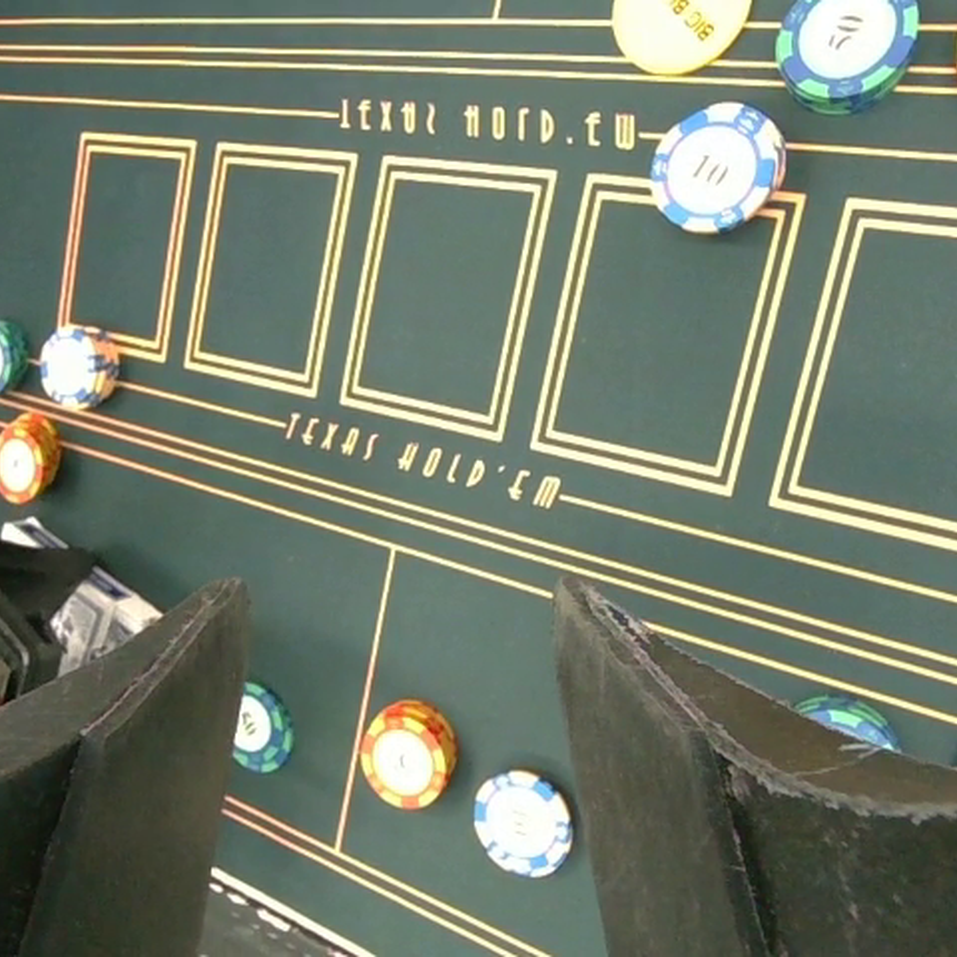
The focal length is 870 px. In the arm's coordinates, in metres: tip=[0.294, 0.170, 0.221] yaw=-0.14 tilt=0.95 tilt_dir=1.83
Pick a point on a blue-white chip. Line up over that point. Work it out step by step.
Blue-white chip: at (525, 826)
Where the gripper would land: (653, 575)
Gap right in the picture ≈ -0.050 m
Gap up in the picture ≈ -0.101 m
Picture right, in the arm's axes = (cos(yaw), sin(yaw)) = (cos(-0.14), sin(-0.14)) = (0.990, -0.140)
Picture up, in the arm's axes = (-sin(yaw), cos(yaw)) = (0.140, 0.990)
Move = gap right × picture right + gap up × picture up = -0.050 × (0.990, -0.140) + (-0.101) × (0.140, 0.990) = (-0.064, -0.093) m
New position = tip + move = (0.294, 0.170) + (-0.064, -0.093) = (0.230, 0.077) m
Length of the move = √((-0.064)² + (-0.093)²) = 0.113 m
Lined up already (within 0.02 m)? 0.113 ≥ 0.02, so no
